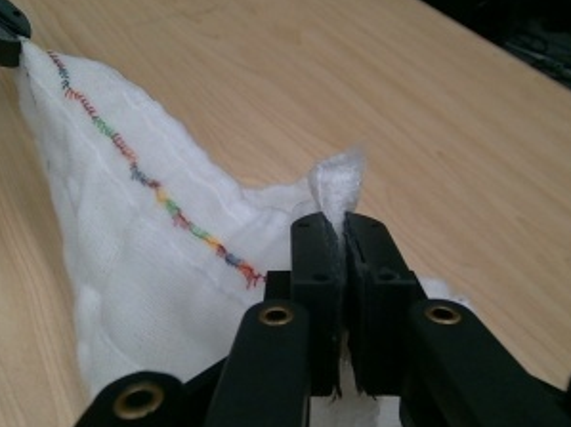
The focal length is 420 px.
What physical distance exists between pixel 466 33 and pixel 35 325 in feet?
1.527

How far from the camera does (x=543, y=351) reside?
222mm

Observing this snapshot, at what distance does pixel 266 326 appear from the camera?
66mm

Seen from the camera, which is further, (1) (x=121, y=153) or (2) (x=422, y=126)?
(2) (x=422, y=126)

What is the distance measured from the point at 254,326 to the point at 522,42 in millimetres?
2135

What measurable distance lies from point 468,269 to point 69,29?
38.7 centimetres

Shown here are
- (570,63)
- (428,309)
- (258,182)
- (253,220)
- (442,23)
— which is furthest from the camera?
(570,63)

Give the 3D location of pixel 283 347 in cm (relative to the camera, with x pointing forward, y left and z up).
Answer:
(6.1, 0.0, -2.0)

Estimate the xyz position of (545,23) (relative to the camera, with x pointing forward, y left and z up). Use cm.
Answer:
(189.4, -121.7, 89.1)

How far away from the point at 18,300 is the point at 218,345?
0.133 metres

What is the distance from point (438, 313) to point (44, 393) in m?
0.196

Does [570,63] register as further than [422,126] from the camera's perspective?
Yes

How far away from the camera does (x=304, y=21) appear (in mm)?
421

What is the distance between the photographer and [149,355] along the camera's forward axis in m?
0.154

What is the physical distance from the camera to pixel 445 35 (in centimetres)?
43.0

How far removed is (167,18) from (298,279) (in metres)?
0.399

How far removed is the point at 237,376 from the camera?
5.6 centimetres

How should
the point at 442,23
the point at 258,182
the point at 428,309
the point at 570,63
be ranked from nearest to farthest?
the point at 428,309 → the point at 258,182 → the point at 442,23 → the point at 570,63

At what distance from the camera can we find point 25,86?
0.701 ft

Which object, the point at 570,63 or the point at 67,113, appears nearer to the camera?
the point at 67,113

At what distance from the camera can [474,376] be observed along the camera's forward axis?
0.178 feet

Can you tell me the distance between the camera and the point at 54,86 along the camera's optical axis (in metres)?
0.208

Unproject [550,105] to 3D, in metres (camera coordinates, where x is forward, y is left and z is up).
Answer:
(0.369, -0.242, 0.099)
